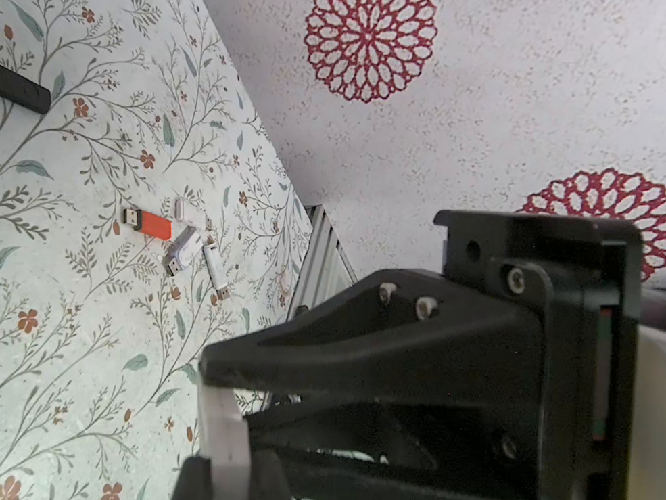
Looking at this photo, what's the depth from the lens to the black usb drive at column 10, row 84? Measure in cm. Depth: 27.0 centimeters.
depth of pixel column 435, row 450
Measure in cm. Looks like 13.9 centimeters.
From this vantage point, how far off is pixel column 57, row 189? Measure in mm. Roughly 297 millimeters.
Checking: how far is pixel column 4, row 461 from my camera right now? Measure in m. It's roughly 0.230 meters from the lens.
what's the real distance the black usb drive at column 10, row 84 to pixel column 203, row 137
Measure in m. Straight line: 0.231 meters.
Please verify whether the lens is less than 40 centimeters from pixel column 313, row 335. Yes
